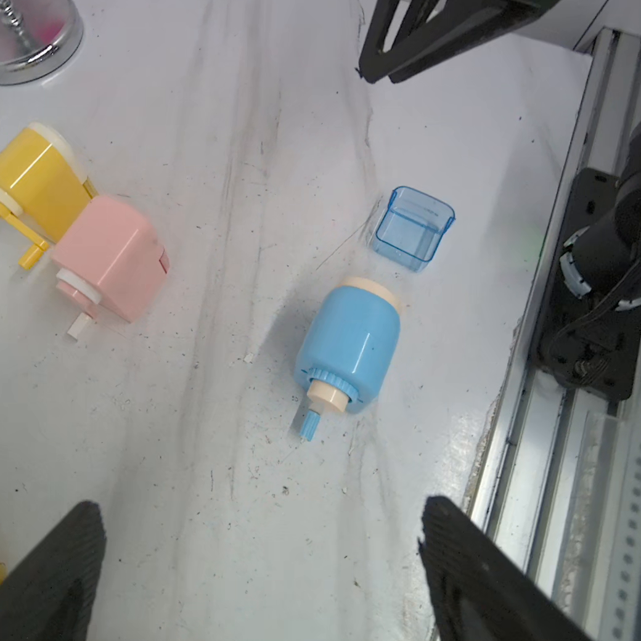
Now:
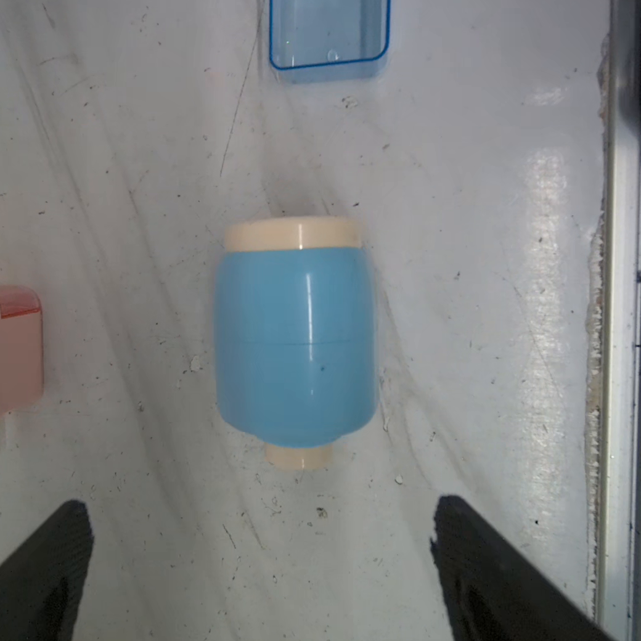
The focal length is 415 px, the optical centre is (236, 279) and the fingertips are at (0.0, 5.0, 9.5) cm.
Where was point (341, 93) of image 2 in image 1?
[396, 270]
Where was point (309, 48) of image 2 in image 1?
[390, 241]
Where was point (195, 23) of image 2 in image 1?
[339, 198]
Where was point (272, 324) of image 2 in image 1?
[351, 319]
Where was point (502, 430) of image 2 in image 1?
[415, 485]
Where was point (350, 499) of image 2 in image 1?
[308, 489]
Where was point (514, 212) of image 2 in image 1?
[459, 371]
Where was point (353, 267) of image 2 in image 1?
[395, 325]
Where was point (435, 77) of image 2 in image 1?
[443, 289]
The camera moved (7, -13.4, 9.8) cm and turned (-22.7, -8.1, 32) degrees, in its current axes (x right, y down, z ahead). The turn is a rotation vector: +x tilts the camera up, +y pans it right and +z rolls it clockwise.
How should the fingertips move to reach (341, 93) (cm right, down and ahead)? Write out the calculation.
In image 1: (396, 270)
Lens distortion: small, but non-square pixels can throw off triangulation
Estimated depth ≈ 19.1 cm
Right of the camera ≈ 4.8 cm
Down from the camera ≈ -8.0 cm
From the fingertips = (right, down, depth) - fingertips = (4.8, -8.0, 19.1) - (0.0, 5.0, 9.5) = (4.8, -13.0, 9.6) cm
Between the fingers? no
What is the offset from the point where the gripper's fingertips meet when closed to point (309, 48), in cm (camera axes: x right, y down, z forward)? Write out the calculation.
In image 1: (390, 241)
Lens distortion: small
With the camera's turn undone = (390, 241) rotated by (22.7, 8.1, -32) degrees = (385, -62)
Disparity in y = -62 - 48 = -110 px
Pixels from centre = -62 - 279 = -341 px
Depth = (focal length * move down - pixels from centre * move ahead) / disparity = (415 * (-13.4) - (-341) * 9.8) / (-110) = (-5561 - (-3341.8)) / (-110) = -2219.2 / (-110) = 20.2 cm
Right of the camera ≈ 3.5 cm
Down from the camera ≈ -10.5 cm
From the fingertips = (right, down, depth) - fingertips = (3.5, -10.5, 20.2) - (0.0, 5.0, 9.5) = (3.5, -15.5, 10.7) cm
Between the fingers? no
